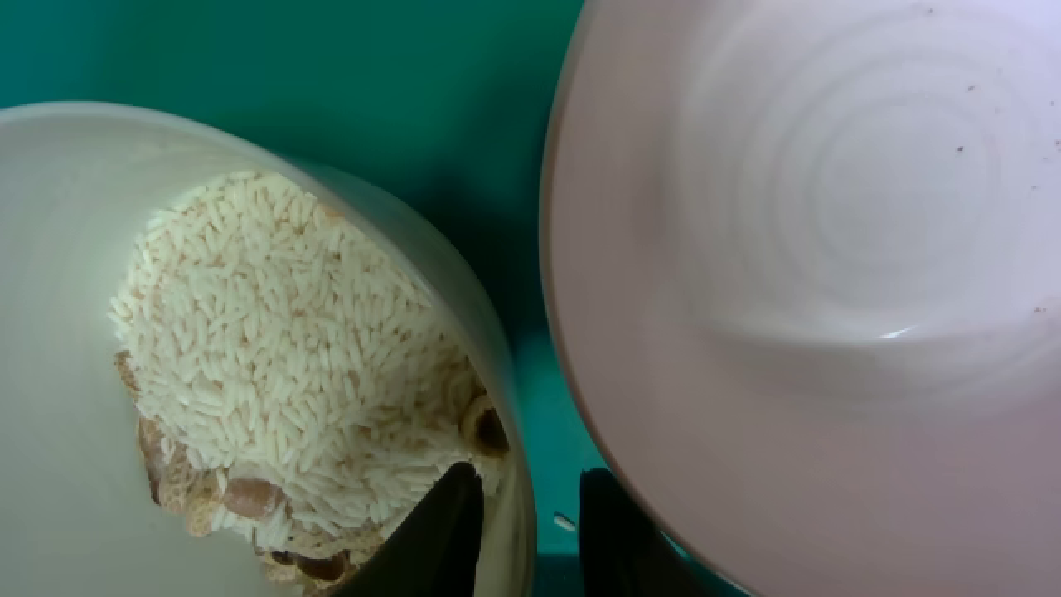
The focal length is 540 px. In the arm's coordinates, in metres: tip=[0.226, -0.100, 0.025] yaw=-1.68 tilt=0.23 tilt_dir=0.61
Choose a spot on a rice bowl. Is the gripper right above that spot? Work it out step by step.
Rice bowl: at (68, 365)
Where the gripper would land: (548, 407)
Error right in the image ≈ -0.101 m
Error up in the image ≈ 0.012 m
Image right, in the arm's axes = (cos(yaw), sin(yaw)) = (cos(-1.68), sin(-1.68)) = (-0.109, -0.994)
Image up, in the arm's axes = (-sin(yaw), cos(yaw)) = (0.994, -0.109)
Move = error right * image right + error up * image up = -0.101 * (-0.109, -0.994) + 0.012 * (0.994, -0.109) = (0.023, 0.099) m
Goal = tip + move = (0.226, -0.100) + (0.023, 0.099) = (0.249, -0.001) m
Length of the move = sqrt(0.023^2 + 0.099^2) = 0.102 m
Lined up (within 0.02 m)? 0.102 >= 0.02, so no
